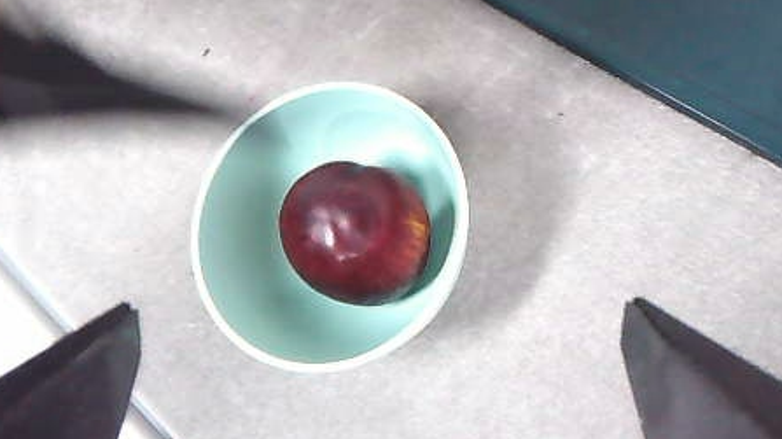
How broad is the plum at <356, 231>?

Approx. 2.5 in

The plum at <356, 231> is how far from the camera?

Approx. 12.2 in

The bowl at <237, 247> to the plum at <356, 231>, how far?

Approx. 2.6 in

